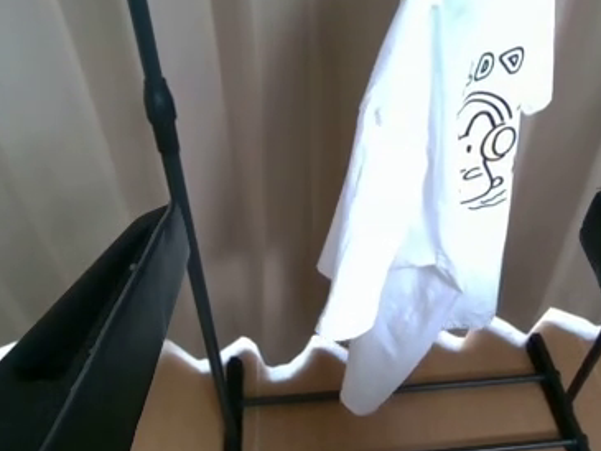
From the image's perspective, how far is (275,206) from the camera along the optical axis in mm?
982

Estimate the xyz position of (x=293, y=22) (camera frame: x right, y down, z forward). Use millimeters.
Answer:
(-8, -292, 782)

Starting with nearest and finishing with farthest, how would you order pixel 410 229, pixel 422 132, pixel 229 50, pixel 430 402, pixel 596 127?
pixel 422 132 → pixel 410 229 → pixel 229 50 → pixel 596 127 → pixel 430 402

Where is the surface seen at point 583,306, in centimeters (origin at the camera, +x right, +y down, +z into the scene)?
(72.6, 20.8, 131.8)

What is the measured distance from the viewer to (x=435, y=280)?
1.947ft

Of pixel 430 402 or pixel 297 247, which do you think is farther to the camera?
pixel 430 402

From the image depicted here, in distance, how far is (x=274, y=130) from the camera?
877mm

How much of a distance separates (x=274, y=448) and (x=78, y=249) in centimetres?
59.1

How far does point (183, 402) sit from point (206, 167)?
63.7 centimetres

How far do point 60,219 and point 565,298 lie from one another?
1183mm

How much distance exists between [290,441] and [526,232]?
69.8 centimetres

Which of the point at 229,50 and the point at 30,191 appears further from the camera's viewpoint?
the point at 30,191

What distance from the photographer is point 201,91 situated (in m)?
0.836

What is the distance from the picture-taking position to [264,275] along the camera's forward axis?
108.6 cm

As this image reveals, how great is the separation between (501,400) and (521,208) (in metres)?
0.472

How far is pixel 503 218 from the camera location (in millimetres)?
823

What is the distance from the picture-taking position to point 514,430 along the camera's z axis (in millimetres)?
1180

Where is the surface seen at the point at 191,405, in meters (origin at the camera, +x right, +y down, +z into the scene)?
(-0.253, 0.423, 1.279)

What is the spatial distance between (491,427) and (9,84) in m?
1.149

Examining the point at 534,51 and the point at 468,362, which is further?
the point at 468,362

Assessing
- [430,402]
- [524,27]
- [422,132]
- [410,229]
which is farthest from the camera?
[430,402]

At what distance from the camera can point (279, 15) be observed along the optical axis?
0.762 metres

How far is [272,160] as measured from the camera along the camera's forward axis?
2.993ft
